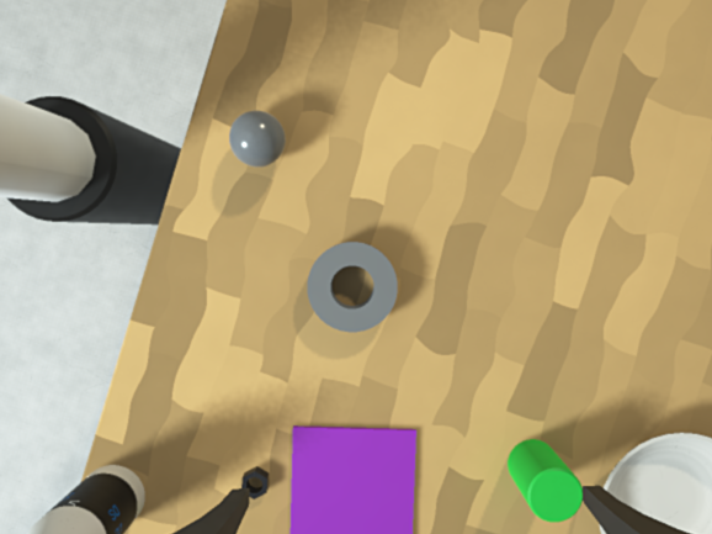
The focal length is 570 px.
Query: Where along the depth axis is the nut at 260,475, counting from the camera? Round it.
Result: 44 cm
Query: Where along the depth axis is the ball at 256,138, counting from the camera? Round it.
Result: 39 cm
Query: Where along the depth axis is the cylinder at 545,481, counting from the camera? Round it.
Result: 39 cm
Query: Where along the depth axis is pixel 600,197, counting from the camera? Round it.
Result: 43 cm
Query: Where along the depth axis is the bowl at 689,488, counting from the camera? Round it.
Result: 44 cm
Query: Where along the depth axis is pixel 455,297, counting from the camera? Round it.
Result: 44 cm
